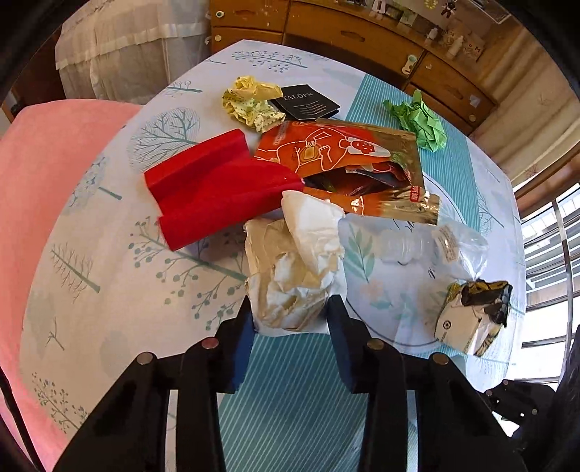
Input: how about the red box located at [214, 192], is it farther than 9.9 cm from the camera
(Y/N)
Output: Y
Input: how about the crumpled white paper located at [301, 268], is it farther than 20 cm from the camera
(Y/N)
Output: N
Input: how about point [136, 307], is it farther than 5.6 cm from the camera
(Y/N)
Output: Y
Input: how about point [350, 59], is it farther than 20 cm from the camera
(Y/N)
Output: Y
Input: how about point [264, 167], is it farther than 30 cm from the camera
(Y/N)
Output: N
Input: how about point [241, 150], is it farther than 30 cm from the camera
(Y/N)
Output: N
